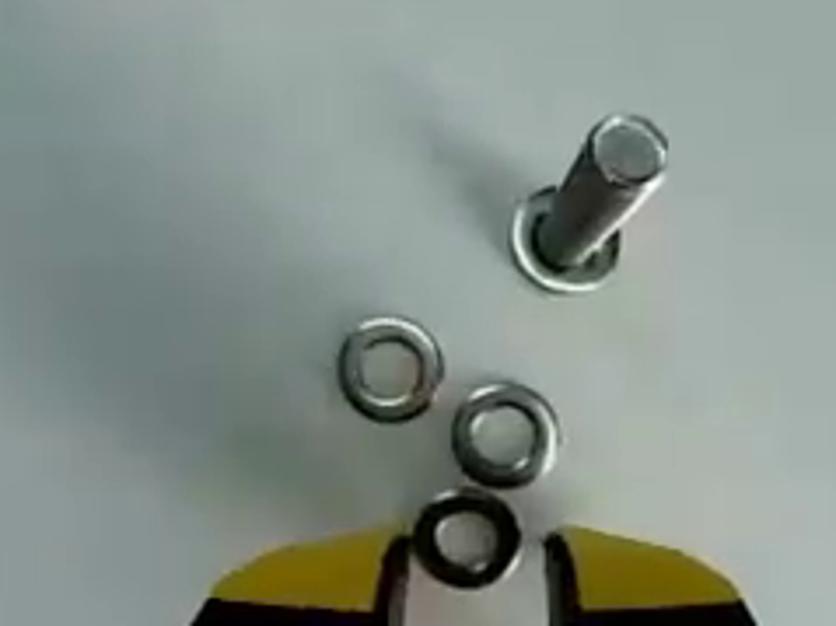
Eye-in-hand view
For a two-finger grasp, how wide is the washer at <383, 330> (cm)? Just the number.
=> 1.9
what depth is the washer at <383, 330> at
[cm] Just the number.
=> 13.0
